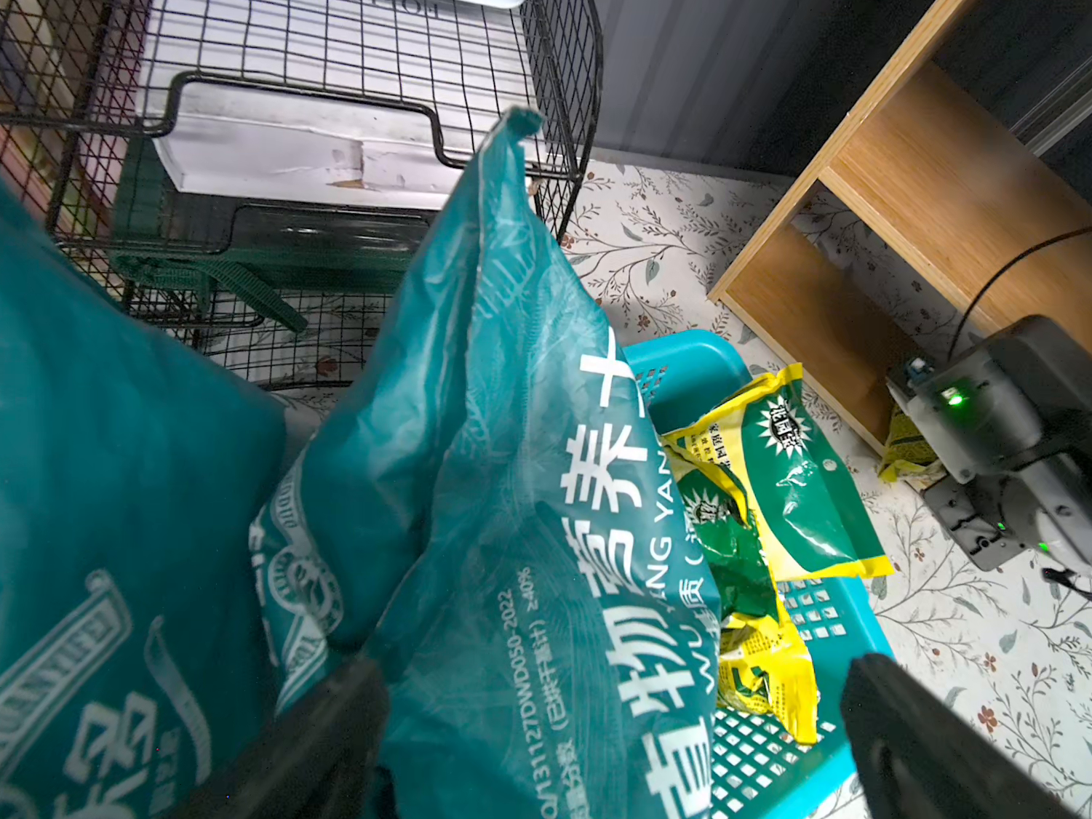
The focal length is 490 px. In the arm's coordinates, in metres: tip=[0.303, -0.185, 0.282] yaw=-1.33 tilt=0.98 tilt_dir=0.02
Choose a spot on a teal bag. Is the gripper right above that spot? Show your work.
Teal bag: pixel (538, 716)
Where the gripper would land: (563, 677)
Error right in the image ≈ -0.006 m
Error up in the image ≈ -0.009 m
Image right, in the arm's axes = (cos(yaw), sin(yaw)) = (cos(-1.33), sin(-1.33)) = (0.238, -0.971)
Image up, in the arm's axes = (-sin(yaw), cos(yaw)) = (0.971, 0.238)
Move = error right × image right + error up × image up = -0.006 × (0.238, -0.971) + (-0.009) × (0.971, 0.238) = (-0.010, 0.004) m
Target = tip + move = (0.303, -0.185) + (-0.010, 0.004) = (0.293, -0.181) m
Distance to move = √((-0.010)² + 0.004²) = 0.011 m
Lined up (within 0.02 m)? 0.011 < 0.02, so yes
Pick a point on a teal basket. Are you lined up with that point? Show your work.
Teal basket: pixel (776, 777)
Where the gripper would land: (563, 677)
Error right in the image ≈ 0.154 m
Error up in the image ≈ -0.049 m
Image right, in the arm's axes = (cos(yaw), sin(yaw)) = (cos(-1.33), sin(-1.33)) = (0.238, -0.971)
Image up, in the arm's axes = (-sin(yaw), cos(yaw)) = (0.971, 0.238)
Move = error right × image right + error up × image up = 0.154 × (0.238, -0.971) + (-0.049) × (0.971, 0.238) = (-0.011, -0.161) m
Target = tip + move = (0.303, -0.185) + (-0.011, -0.161) = (0.292, -0.346) m
Distance to move = √((-0.011)² + (-0.161)²) = 0.161 m
Lined up (within 0.02 m)? 0.161 ≥ 0.02, so no
